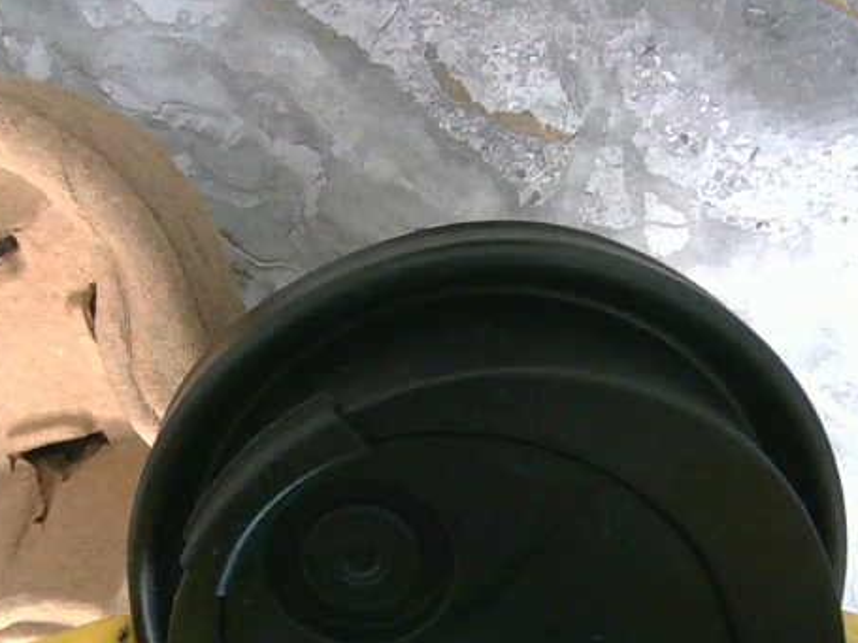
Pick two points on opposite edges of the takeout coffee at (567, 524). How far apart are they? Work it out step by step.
Physical span ≈ 8.3 cm
Opposite edges: (132, 524), (843, 524)
Apparent span = 843 - 132 = 711 px
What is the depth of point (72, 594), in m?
0.14
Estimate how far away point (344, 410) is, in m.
0.07
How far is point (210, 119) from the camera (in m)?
0.17
